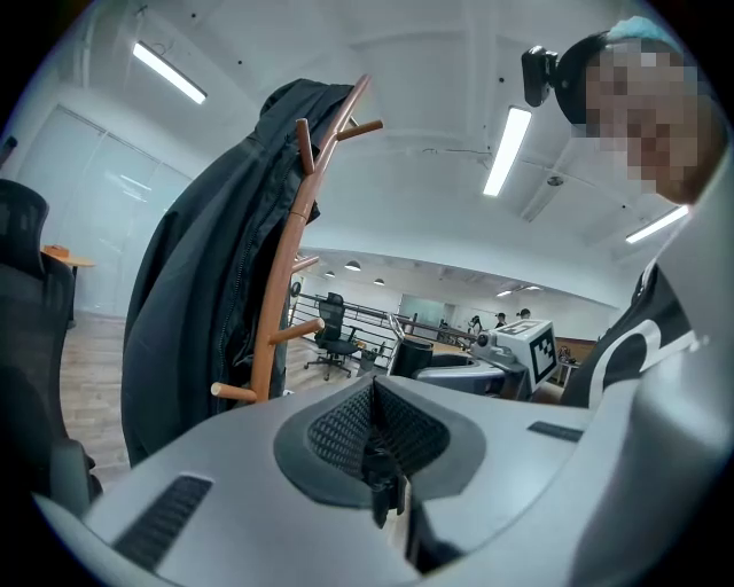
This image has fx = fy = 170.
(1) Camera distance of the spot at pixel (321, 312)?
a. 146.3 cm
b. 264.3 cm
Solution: b.
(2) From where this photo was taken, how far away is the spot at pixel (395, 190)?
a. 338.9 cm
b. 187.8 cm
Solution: a.
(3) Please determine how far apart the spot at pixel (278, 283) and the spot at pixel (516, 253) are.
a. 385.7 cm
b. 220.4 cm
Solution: a.
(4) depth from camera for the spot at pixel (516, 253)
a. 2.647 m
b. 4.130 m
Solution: a.
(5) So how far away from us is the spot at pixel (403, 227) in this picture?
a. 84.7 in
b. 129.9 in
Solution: b.
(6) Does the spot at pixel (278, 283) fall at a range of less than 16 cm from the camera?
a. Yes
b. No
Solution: b.
